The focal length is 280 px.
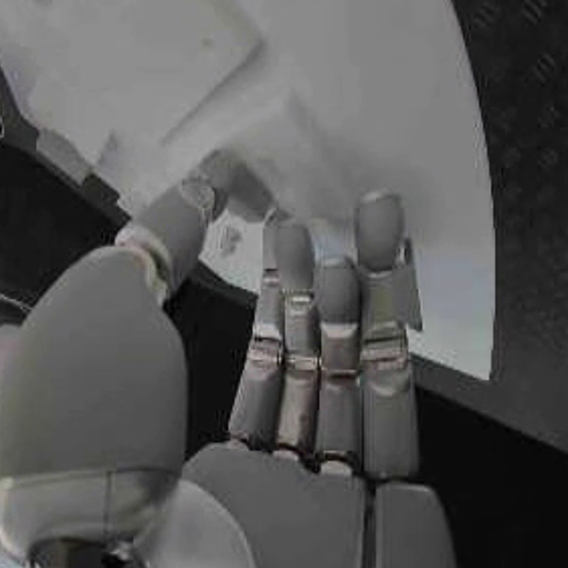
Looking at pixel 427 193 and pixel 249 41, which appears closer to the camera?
pixel 249 41

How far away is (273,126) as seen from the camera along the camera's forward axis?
3.61 inches

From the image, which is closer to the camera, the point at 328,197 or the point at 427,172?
the point at 427,172

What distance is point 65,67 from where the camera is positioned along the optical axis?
105mm

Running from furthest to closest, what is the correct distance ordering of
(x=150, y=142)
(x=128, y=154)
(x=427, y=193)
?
1. (x=128, y=154)
2. (x=150, y=142)
3. (x=427, y=193)

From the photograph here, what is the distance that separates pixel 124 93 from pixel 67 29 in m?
0.040

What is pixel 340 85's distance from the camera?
7.6 centimetres

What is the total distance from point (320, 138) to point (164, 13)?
6.3 cm

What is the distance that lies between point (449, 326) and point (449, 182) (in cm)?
10.0

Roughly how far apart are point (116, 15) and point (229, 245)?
0.162m

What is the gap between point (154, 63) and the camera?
84 mm

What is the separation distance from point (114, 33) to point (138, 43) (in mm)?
13

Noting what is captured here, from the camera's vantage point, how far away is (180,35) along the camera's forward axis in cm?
7.0

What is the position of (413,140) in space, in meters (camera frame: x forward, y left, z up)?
(0.079, -0.043, 0.036)

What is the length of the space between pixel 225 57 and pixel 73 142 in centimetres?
19.6

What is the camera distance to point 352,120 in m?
0.084

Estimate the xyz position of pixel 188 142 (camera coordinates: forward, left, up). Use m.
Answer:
(0.138, 0.051, 0.065)

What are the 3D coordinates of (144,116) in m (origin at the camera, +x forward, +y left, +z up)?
(0.119, 0.070, 0.073)

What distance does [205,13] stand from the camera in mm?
61

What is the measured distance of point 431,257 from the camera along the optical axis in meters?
0.120

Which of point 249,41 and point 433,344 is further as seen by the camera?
point 433,344

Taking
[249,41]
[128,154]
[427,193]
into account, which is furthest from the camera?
[128,154]

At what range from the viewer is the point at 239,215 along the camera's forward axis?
0.560ft
